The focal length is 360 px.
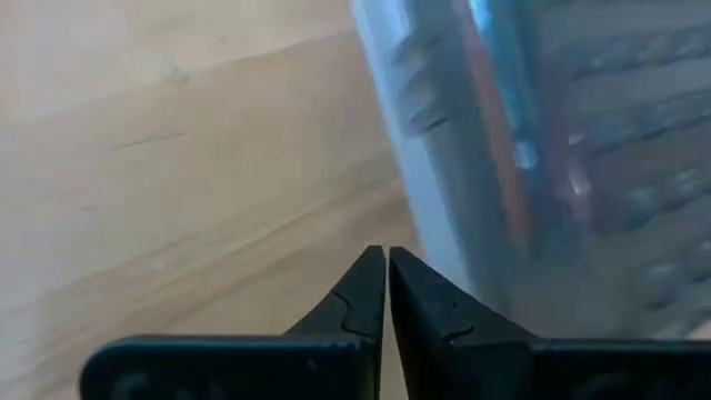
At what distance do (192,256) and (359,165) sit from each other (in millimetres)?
59

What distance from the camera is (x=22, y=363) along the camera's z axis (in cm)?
8.9

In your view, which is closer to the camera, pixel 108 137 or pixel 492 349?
pixel 492 349

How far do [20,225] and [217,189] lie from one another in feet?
0.160

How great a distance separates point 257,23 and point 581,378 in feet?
0.413

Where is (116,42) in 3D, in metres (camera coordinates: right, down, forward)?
(-0.071, -0.047, 0.104)

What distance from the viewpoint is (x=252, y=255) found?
0.358 ft

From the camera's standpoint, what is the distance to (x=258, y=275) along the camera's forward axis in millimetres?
109

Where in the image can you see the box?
(522, 157)

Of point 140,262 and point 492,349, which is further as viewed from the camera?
point 140,262

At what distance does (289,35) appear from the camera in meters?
0.121

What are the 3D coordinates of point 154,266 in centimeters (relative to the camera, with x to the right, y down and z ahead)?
(-5.7, 1.8, 10.1)

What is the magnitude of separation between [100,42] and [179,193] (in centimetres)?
4.9

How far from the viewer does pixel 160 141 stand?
10.5cm

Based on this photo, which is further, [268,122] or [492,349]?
[268,122]

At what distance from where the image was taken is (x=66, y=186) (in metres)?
0.096

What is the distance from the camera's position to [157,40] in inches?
4.25

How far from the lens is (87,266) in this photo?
9.6 centimetres
